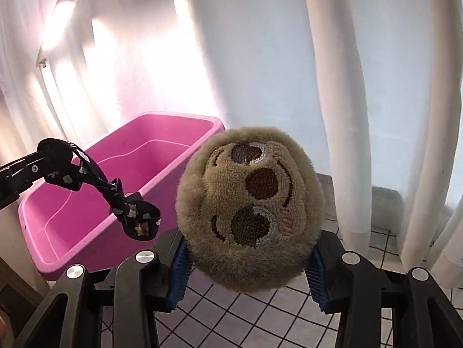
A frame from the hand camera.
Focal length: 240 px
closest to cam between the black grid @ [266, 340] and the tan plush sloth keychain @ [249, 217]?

tan plush sloth keychain

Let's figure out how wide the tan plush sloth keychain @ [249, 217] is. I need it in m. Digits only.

0.060

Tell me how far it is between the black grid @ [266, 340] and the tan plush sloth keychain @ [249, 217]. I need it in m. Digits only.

0.284

